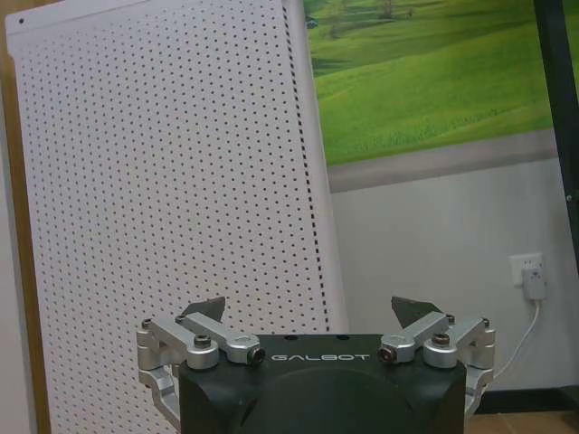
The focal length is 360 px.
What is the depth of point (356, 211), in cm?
108.3
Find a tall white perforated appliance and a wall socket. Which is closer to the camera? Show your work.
Tall white perforated appliance: pixel (174, 153), depth ≈ 61.1 cm
Wall socket: pixel (527, 261), depth ≈ 99.0 cm
Comparison: 61.1 < 99.0
Closer: tall white perforated appliance
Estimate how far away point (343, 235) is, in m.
1.081
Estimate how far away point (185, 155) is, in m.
0.608
